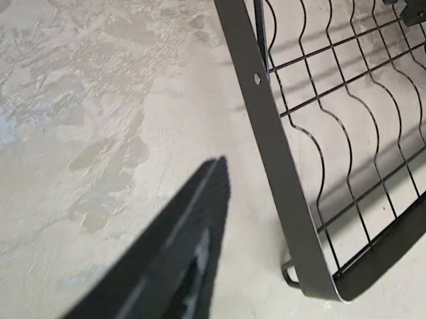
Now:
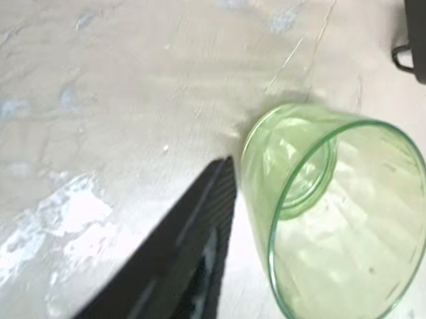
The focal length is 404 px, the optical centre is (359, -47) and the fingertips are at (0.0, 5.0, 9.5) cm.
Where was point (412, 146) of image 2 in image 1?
out of view
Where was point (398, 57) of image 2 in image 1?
[288, 273]
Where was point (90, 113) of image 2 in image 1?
out of view
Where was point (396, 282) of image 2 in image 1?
out of view
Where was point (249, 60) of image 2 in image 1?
out of view
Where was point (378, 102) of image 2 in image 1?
out of view
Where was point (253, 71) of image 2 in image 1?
out of view
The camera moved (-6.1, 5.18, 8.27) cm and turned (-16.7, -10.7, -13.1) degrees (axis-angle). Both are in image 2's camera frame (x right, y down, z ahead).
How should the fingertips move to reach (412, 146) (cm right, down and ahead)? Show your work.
Same point in image 1: out of view, so can't triangulate
Depth by eye ≈ 20.0 cm
Right of the camera ≈ 2.7 cm
Down from the camera ≈ 9.0 cm
From the fingertips = (right, down, depth) - fingertips = (2.7, 9.0, 20.0) - (0.0, 5.0, 9.5) = (2.7, 4.0, 10.5) cm
If I closed now, would that point be between the fingertips? no
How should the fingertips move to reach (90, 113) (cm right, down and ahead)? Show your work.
Same point in image 1: out of view, so can't triangulate
Depth by eye ≈ 20.8 cm
Right of the camera ≈ -13.8 cm
Down from the camera ≈ 7.8 cm
From the fingertips = (right, down, depth) - fingertips = (-13.8, 7.8, 20.8) - (0.0, 5.0, 9.5) = (-13.8, 2.8, 11.3) cm
If I closed now, would that point be between the fingertips? no
